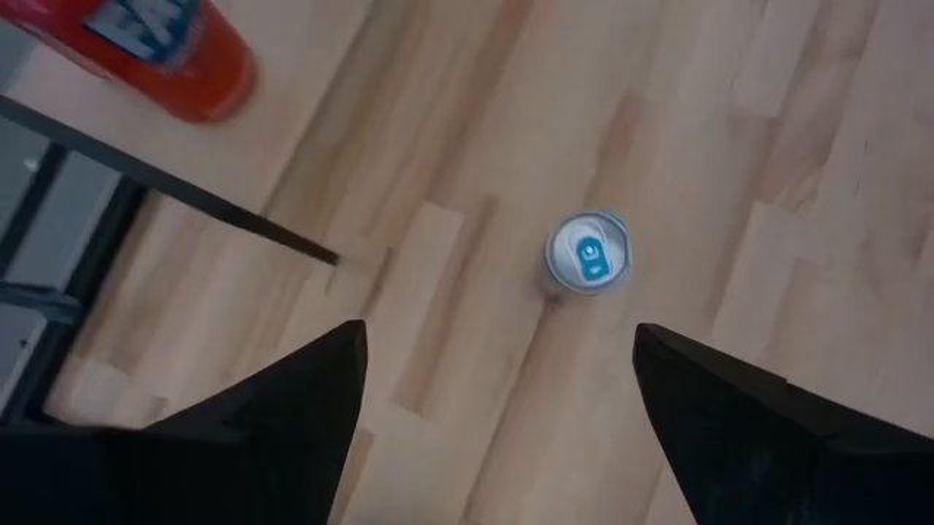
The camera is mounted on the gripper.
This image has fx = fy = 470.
What is the distance between the camera and the canned beverage at pixel [588, 248] in centimetres? Roughly is fine.
Answer:
28 cm
I'm about to grab the canned beverage at pixel [588, 248]. How wide is it in centimetres? Roughly is fine.
Answer:
5 cm
